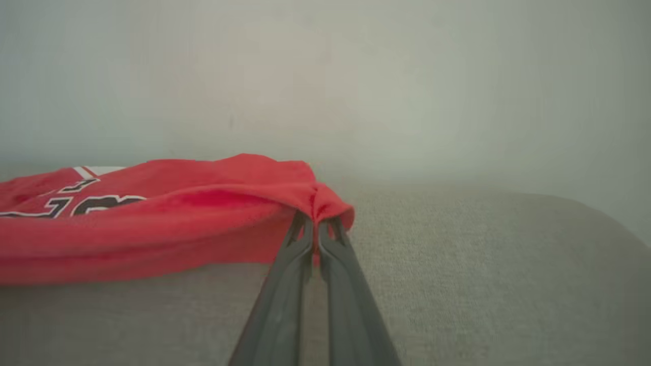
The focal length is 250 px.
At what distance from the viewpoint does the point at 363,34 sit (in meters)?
0.290

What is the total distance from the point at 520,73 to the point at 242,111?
14.57 inches

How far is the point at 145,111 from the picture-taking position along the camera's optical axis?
1.238ft

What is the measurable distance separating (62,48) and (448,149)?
58.5 cm

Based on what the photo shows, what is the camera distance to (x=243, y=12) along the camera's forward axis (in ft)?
0.940

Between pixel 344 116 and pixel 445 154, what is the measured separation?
168mm

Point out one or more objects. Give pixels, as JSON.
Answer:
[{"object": "garment", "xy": [152, 218]}]

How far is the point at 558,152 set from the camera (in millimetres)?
364

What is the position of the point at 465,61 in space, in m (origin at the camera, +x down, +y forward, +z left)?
(-0.172, 0.297, -0.169)

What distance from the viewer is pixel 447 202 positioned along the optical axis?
0.756 feet

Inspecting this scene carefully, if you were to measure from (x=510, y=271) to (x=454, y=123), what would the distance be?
24.0 cm

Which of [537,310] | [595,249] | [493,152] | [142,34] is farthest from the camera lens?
[493,152]

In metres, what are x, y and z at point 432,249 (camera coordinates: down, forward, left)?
(0.036, 0.189, -0.080)

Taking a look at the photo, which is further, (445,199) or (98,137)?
(98,137)

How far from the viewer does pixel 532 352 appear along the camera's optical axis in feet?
0.459

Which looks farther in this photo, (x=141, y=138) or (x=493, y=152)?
(x=141, y=138)

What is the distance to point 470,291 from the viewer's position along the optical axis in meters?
0.165

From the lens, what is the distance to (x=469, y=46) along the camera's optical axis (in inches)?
11.27
